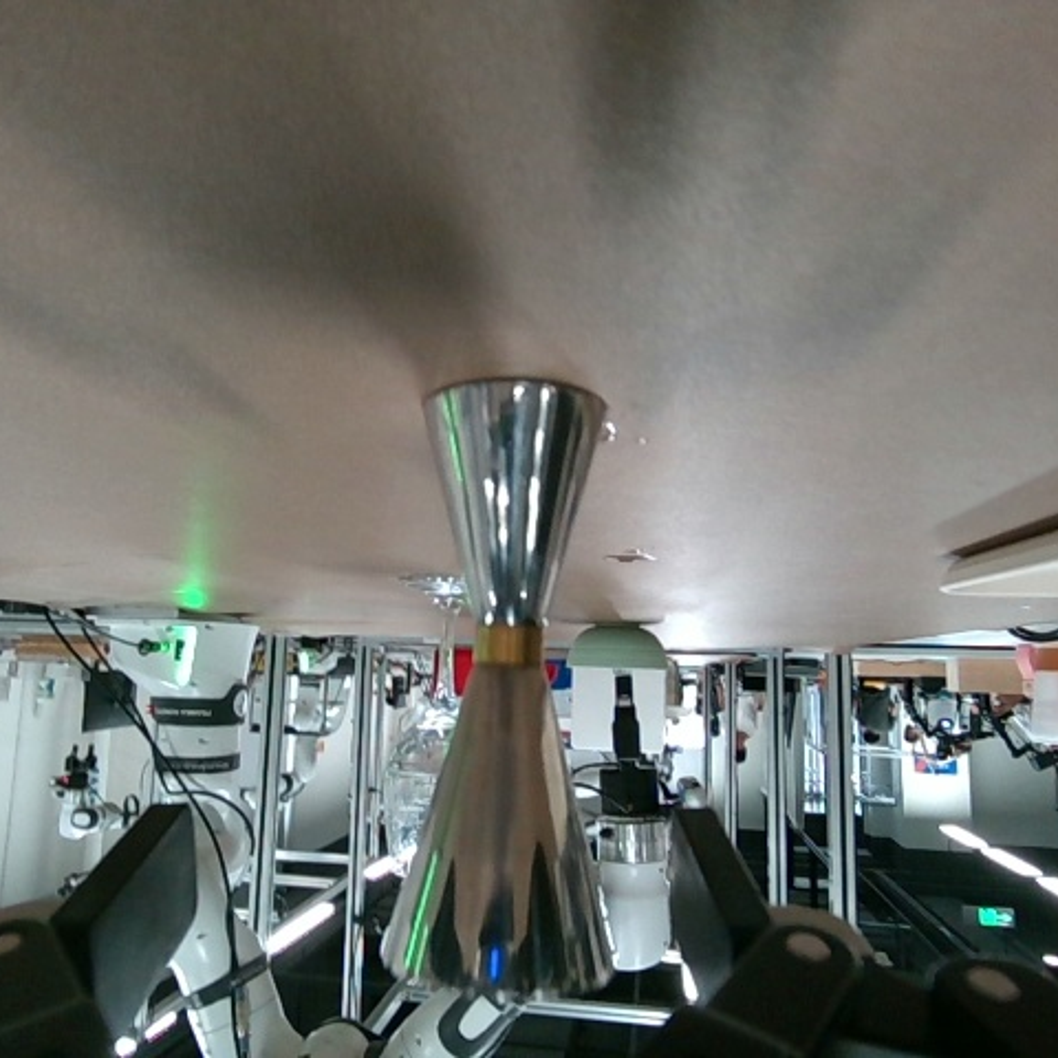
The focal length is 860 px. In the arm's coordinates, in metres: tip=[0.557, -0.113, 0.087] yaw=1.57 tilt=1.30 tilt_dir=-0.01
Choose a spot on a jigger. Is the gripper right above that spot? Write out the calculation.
Jigger: at (508, 686)
Spot straight below the gripper: (431, 861)
Error right in the image ~ 0.015 m
Error up in the image ~ -0.006 m, after correcting for the viewing angle (in raw pixels, the point is above the landing spot)
Image right, in the arm's axes = (cos(yaw), sin(yaw)) = (cos(1.57), sin(1.57)) = (0.001, 1.000)
Image up, in the arm's axes = (-sin(yaw), cos(yaw)) = (-1.000, 0.001)
Move = error right * image right + error up * image up = 0.015 * (0.001, 1.000) + (-0.006) * (-1.000, 0.001) = (0.006, 0.015) m
Target = tip + move = (0.557, -0.113) + (0.006, 0.015) = (0.563, -0.098) m
Distance to move = sqrt(0.006**2 + 0.015**2) = 0.016 m
Lined up (within 0.02 m)? 0.016 < 0.02, so yes
